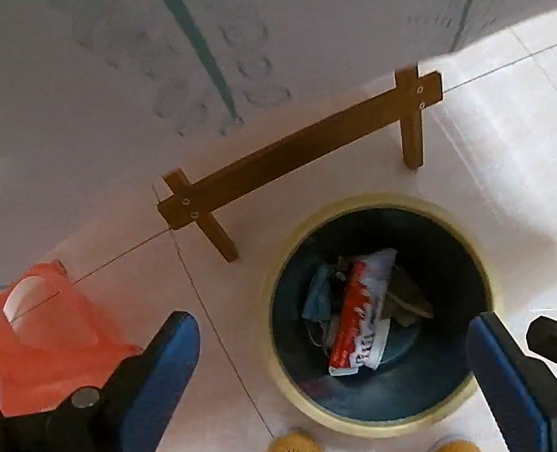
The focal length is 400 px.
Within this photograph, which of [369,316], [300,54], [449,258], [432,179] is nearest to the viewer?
[300,54]

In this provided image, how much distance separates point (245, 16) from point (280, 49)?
20 millimetres

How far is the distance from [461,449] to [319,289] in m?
0.346

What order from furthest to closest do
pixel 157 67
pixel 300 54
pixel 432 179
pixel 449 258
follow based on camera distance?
pixel 432 179
pixel 449 258
pixel 300 54
pixel 157 67

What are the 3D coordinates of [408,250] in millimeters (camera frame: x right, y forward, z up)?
(158, 468, -31)

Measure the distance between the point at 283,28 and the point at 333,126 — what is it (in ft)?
1.327

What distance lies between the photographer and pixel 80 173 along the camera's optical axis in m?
0.110

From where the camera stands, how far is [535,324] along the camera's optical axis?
16.5 centimetres

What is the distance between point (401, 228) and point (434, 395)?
0.618 feet

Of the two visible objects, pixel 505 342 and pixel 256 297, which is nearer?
pixel 505 342

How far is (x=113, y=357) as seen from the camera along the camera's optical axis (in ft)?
1.791

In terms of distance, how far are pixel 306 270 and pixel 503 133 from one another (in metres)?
0.450

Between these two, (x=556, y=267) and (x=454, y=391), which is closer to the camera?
(x=454, y=391)

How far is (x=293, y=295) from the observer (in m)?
0.443

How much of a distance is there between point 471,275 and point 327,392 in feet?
0.679

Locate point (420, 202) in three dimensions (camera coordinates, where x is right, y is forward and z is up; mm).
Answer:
(138, 371, 23)

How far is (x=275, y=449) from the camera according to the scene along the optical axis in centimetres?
54.2

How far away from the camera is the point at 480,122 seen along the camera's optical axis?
24.31 inches

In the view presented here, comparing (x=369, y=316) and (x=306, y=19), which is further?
(x=369, y=316)

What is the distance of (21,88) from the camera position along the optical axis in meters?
0.067

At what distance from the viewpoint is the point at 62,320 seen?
0.634 meters

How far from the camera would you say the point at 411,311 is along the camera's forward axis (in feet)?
1.667

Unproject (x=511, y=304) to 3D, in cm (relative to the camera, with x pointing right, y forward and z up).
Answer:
(37.1, 55.3, -13.1)
